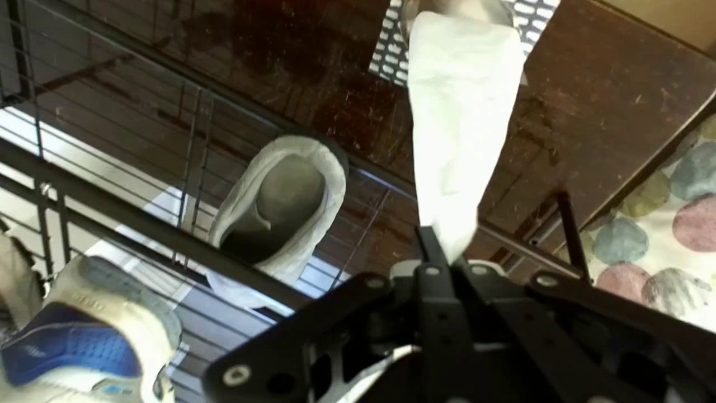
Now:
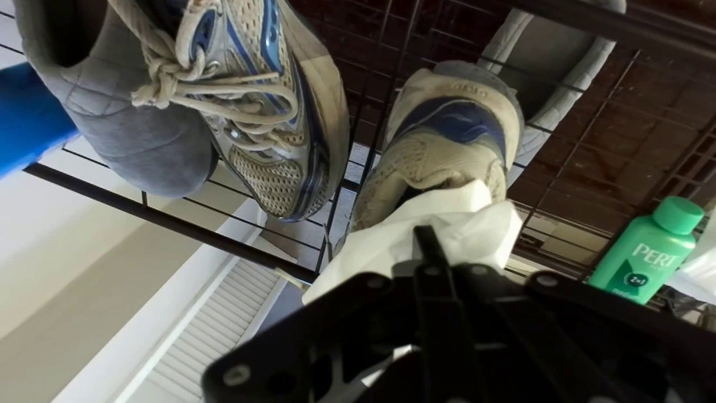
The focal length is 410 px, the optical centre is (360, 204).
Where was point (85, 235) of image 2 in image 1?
out of view
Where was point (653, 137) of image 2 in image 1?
hidden
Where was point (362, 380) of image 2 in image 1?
moved
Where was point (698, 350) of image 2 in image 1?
on the gripper
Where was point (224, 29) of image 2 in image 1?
out of view
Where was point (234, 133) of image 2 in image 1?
out of view
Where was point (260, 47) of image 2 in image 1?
out of view
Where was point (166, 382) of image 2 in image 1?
hidden
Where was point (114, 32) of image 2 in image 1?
out of view
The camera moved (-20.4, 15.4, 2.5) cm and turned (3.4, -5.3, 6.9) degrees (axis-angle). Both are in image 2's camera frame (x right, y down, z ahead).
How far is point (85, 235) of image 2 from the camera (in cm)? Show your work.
Same point in image 1: out of view, so can't triangulate
Estimated depth ≈ 108.5 cm
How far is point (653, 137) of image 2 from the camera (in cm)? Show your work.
Same point in image 1: hidden, so can't triangulate
Estimated depth ≈ 59.5 cm
